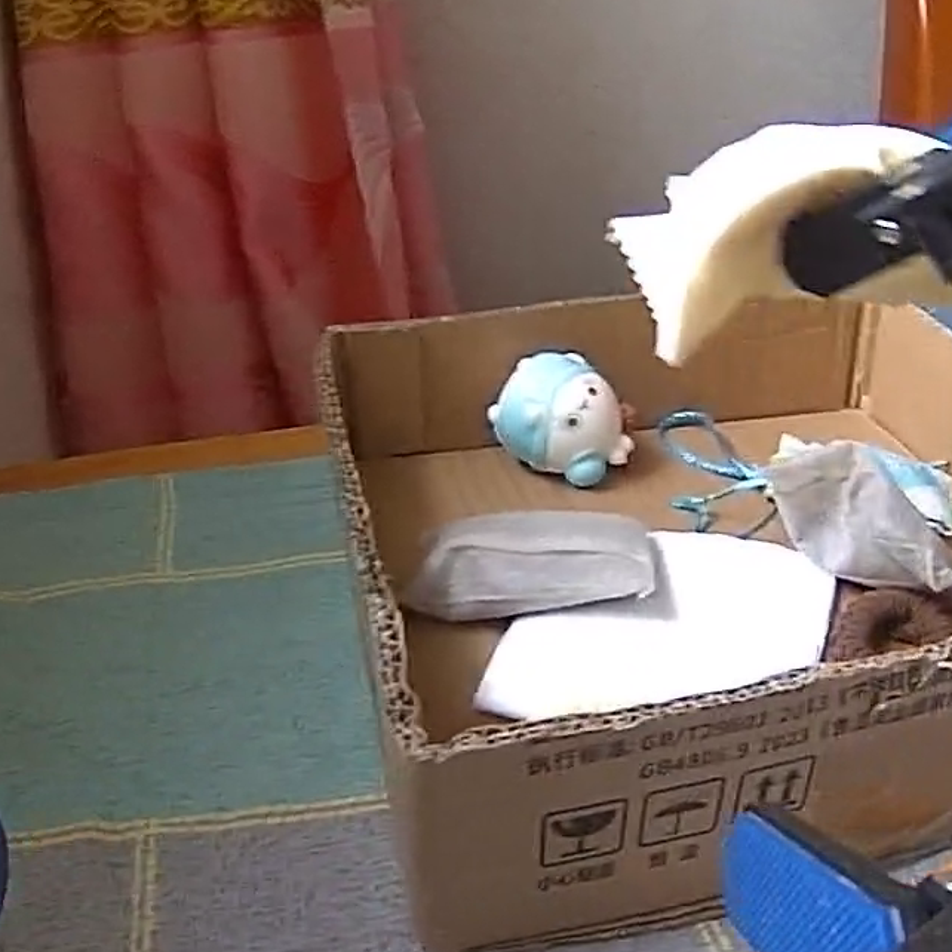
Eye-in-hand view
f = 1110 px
To get to the blue-and-white plush toy, does the cardboard box at column 564, row 828 need to travel up or down in the frame? Up
With the cardboard box at column 564, row 828 as the destination, does the blue-and-white plush toy travel closer to the camera or farther from the camera? Closer
Does the blue-and-white plush toy measure wider than 30 mm? True or false? True
